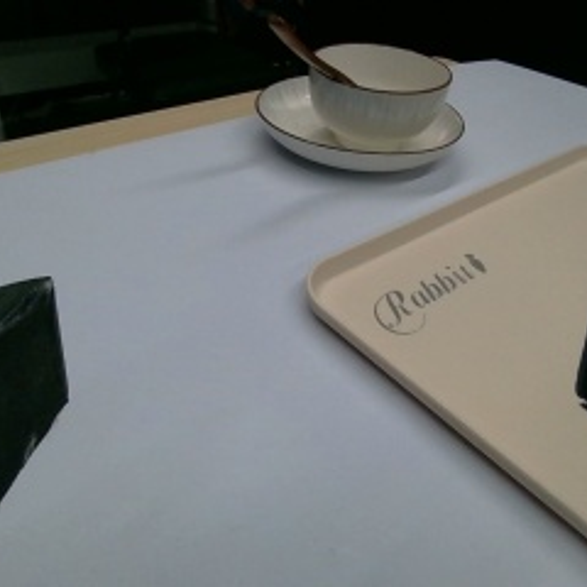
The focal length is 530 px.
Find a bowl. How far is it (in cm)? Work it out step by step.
Location: (380, 113)
Edge pixels: (311, 97), (443, 97)
Span in pixels = 443 − 311 = 132 px
Real span ≈ 10.1 cm
Distance from the camera = focal length × real span / span in pixels = 530 × 10.1 / 132 = 40.6 cm
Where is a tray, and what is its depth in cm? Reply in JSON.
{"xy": [458, 297], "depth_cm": 31.6}
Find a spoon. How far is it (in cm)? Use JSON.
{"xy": [284, 35], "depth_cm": 34.3}
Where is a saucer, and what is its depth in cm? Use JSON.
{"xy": [284, 111], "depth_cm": 49.9}
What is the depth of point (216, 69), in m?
1.27
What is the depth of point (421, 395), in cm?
24.5
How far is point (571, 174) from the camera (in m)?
0.47
